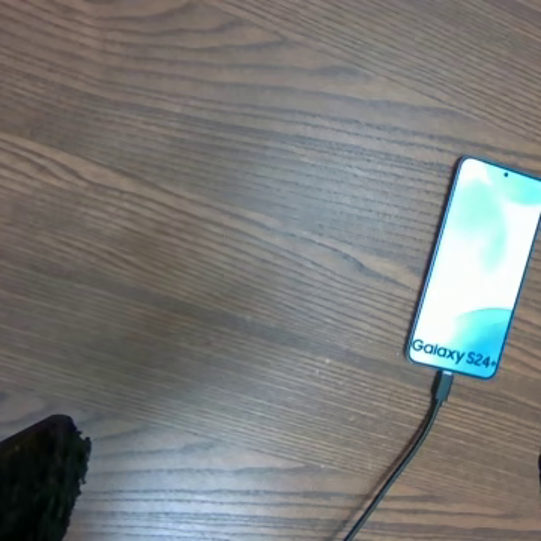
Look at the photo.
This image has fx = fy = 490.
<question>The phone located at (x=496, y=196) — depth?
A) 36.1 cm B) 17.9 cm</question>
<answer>A)</answer>
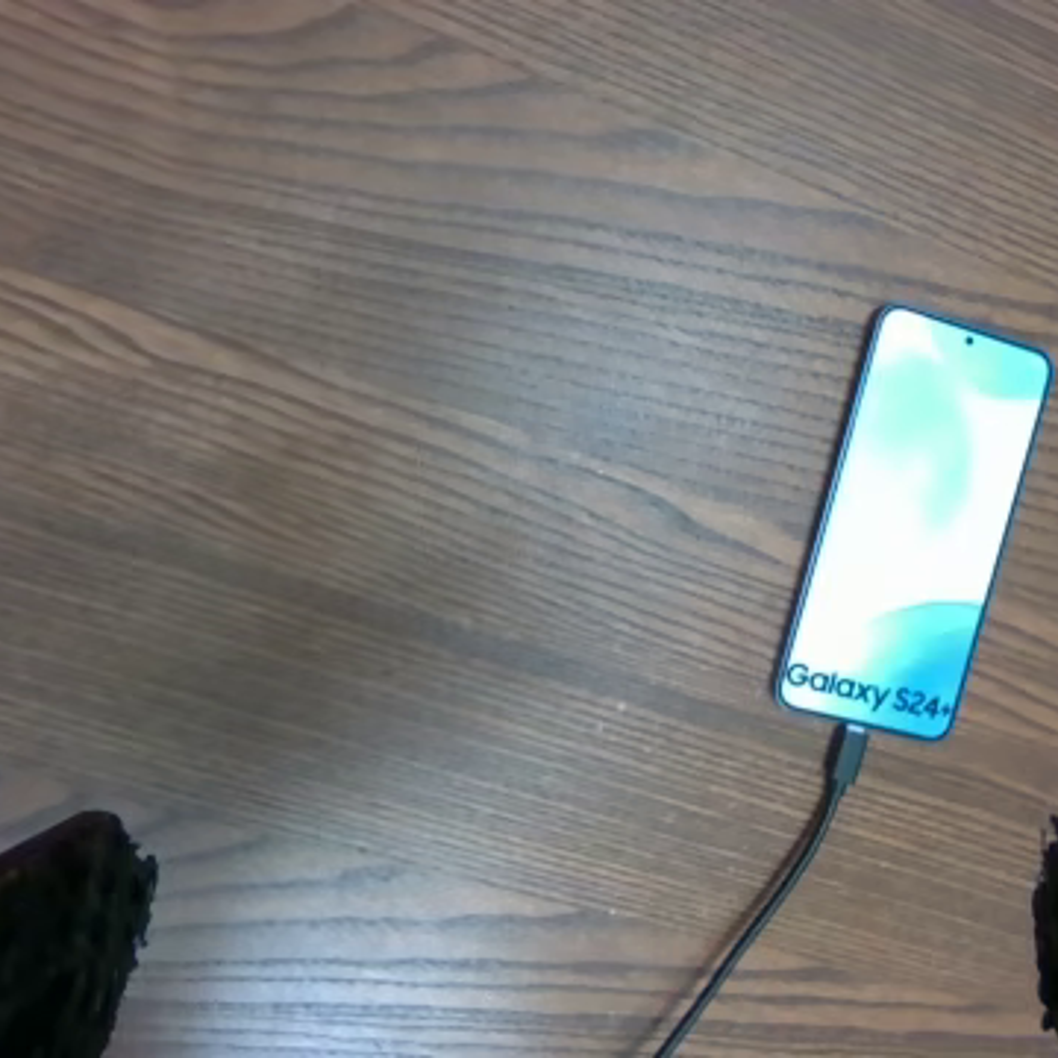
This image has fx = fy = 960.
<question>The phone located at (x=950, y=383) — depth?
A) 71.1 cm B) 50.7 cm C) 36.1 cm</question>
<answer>C)</answer>
